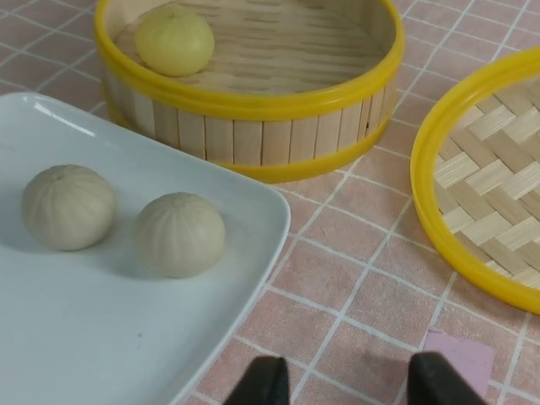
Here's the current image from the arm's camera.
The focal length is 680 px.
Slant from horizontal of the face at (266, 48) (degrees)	1 deg
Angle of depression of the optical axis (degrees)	43 deg
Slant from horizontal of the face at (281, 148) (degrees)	89 deg
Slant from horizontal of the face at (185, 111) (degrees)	87 deg
